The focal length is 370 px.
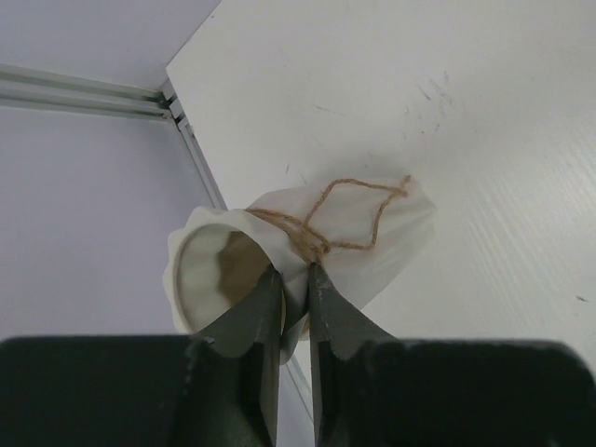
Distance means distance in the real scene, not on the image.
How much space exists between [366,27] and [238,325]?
33.2 cm

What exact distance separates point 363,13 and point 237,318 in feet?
1.096

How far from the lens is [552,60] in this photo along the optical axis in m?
0.263

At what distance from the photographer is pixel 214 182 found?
487 mm

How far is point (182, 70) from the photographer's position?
0.463 m

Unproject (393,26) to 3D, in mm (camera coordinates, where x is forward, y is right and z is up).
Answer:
(318, 82, 178)

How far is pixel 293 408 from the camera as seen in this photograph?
475 millimetres

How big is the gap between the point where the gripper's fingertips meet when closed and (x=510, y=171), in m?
0.229

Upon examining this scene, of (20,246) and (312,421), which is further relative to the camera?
(312,421)

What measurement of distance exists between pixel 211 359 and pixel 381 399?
18mm

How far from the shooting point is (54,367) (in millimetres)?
31

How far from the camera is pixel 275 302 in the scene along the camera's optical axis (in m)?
0.099

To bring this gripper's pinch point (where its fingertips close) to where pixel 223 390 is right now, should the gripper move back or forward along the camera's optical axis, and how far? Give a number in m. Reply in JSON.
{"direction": "back", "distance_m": 0.106}

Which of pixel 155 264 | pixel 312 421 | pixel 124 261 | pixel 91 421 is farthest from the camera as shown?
pixel 312 421

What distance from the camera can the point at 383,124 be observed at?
339 millimetres

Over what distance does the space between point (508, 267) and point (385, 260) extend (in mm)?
141

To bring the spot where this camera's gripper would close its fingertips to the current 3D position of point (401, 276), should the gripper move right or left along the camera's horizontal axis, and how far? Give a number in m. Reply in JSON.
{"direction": "right", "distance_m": 0.100}

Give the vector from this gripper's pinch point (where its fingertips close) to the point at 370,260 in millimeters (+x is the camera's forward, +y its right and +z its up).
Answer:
(57, 41, 0)

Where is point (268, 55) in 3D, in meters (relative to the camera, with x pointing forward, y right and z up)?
(0.391, -0.034, 0.187)

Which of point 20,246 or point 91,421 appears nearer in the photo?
point 91,421

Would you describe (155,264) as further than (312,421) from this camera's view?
No

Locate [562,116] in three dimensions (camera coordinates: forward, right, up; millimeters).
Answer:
(266, 193, 83)

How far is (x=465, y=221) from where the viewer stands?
313mm

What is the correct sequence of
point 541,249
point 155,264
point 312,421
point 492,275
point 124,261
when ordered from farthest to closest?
point 312,421 → point 155,264 → point 124,261 → point 492,275 → point 541,249

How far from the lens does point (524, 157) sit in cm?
28.2

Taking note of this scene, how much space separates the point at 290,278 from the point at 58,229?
33.0cm

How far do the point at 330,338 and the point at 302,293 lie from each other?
0.065 m
